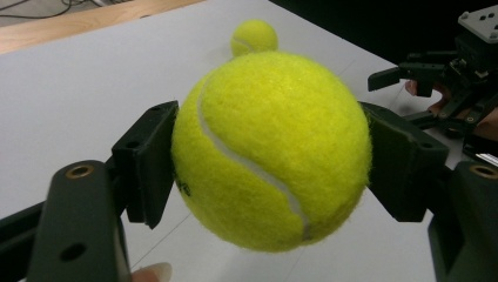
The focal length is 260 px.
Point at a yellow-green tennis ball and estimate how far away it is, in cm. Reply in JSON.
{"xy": [255, 38], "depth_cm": 33.2}
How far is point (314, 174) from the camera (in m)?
0.056
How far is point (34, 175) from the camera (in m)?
0.211
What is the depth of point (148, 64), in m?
0.337
